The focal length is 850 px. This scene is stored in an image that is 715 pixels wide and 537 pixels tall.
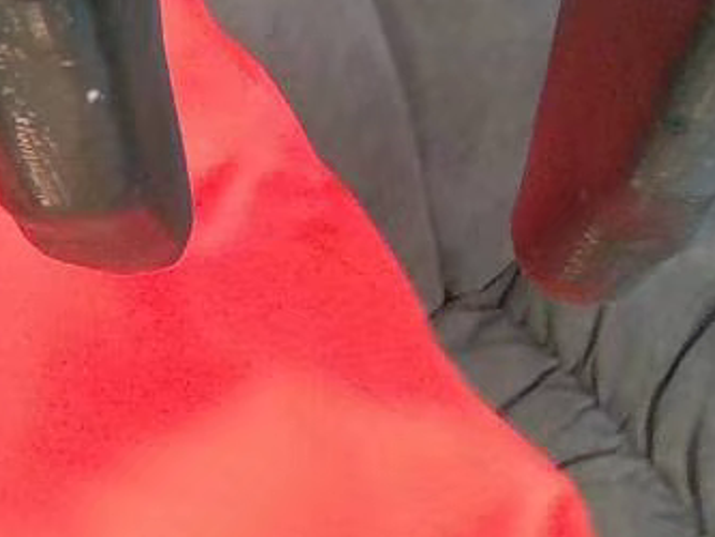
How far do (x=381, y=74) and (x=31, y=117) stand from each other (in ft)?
1.509

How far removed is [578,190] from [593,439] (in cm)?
58.1

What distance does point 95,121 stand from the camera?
0.064 m

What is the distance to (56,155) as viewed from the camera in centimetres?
6.6

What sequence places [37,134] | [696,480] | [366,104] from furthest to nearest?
[696,480]
[366,104]
[37,134]

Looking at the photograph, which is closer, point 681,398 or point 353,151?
point 353,151

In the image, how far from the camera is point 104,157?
0.068 metres

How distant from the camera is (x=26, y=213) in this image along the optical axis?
0.072m

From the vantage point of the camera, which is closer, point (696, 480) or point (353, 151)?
point (353, 151)

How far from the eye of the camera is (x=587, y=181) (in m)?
0.083

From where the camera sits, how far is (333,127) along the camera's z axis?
498 millimetres

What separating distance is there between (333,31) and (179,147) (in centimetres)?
40.5

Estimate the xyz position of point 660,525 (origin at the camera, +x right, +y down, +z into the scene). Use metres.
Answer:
(0.207, 0.178, 0.603)

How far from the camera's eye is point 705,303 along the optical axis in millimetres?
658

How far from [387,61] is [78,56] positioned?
464mm

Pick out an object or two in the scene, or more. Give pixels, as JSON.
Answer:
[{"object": "red pillow", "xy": [13, 512]}]

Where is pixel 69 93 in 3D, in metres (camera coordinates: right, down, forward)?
(-0.021, -0.013, 0.061)

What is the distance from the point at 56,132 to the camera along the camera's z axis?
0.063 meters
